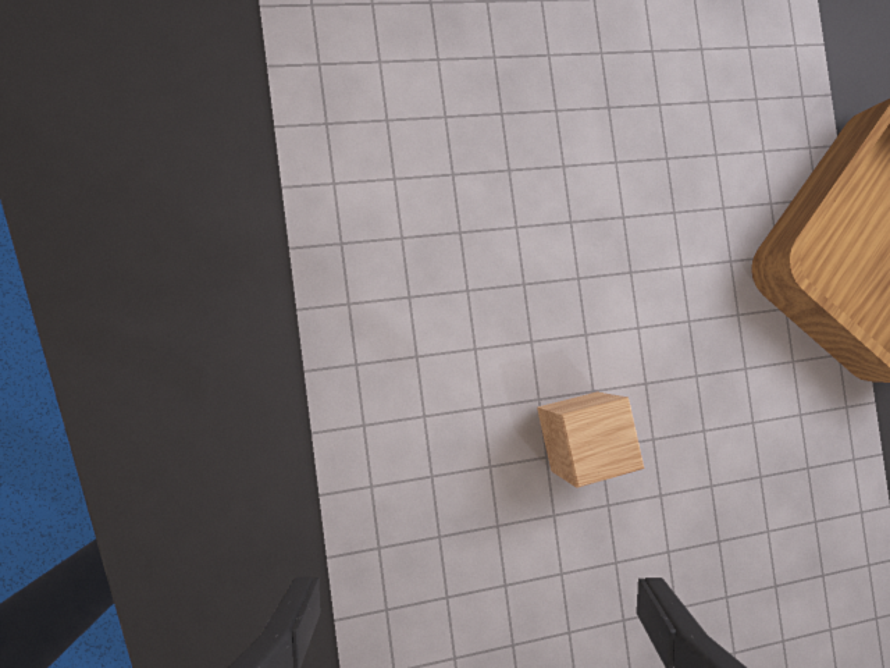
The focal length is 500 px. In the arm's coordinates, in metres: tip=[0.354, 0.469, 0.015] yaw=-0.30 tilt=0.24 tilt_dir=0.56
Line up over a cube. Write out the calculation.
Cube: at (590, 439)
Where the gripper would land: (436, 501)
Error right in the image: about 0.074 m
Error up in the image: about 0.039 m
Image right, in the arm's axes = (cos(yaw), sin(yaw)) = (cos(-0.30), sin(-0.30)) = (0.955, -0.296)
Image up, in the arm's axes = (-sin(yaw), cos(yaw)) = (0.296, 0.955)
Move = error right * image right + error up * image up = 0.074 * (0.955, -0.296) + 0.039 * (0.296, 0.955) = (0.082, 0.015) m
Goal = tip + move = (0.354, 0.469) + (0.082, 0.015) = (0.436, 0.484) m
Length of the move = sqrt(0.082^2 + 0.015^2) = 0.083 m
Lined up already (within 0.02 m)? 0.083 >= 0.02, so no
